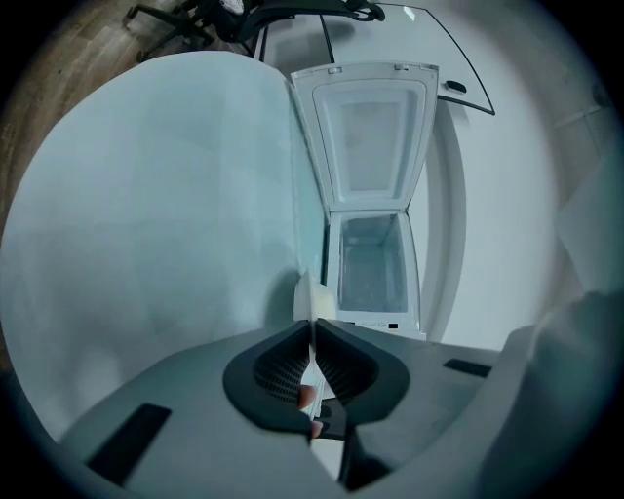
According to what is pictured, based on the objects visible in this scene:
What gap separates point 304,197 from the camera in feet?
0.886

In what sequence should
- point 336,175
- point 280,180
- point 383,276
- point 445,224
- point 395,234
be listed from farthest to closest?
point 445,224
point 383,276
point 395,234
point 336,175
point 280,180

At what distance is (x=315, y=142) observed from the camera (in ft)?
0.872

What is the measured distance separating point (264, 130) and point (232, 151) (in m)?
0.069

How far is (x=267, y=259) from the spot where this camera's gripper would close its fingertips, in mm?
78

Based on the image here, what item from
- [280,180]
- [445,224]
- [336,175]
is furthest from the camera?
[445,224]

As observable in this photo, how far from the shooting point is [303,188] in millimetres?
267

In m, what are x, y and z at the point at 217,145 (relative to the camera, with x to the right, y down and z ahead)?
(-0.065, -0.072, 0.079)

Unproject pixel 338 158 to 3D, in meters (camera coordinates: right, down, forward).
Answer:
(0.062, -0.205, 0.298)

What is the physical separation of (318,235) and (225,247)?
0.979ft

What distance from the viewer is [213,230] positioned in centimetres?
8.3

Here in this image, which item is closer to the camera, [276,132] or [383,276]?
[276,132]

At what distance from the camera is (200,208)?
0.073 m

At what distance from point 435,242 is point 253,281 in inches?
40.99

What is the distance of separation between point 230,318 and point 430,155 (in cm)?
117.1

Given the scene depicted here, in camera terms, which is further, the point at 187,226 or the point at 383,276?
the point at 383,276

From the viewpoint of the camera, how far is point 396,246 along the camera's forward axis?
42.1cm

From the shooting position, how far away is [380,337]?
0.234ft

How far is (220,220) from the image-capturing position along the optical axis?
0.089 meters

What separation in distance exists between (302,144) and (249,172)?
8.02 inches

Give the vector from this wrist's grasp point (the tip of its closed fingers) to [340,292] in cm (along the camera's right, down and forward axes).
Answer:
(7.3, 6.8, 28.3)

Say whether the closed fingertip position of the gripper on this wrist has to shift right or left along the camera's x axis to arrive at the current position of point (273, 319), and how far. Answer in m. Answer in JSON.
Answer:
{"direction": "left", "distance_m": 0.051}

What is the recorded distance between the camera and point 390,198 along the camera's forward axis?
14.50 inches

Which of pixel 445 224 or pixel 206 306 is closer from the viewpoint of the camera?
pixel 206 306

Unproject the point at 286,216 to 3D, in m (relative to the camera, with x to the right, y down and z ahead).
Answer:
(-0.034, -0.043, 0.192)

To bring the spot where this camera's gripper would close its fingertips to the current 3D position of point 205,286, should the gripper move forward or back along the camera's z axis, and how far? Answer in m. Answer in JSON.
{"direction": "back", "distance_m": 0.034}
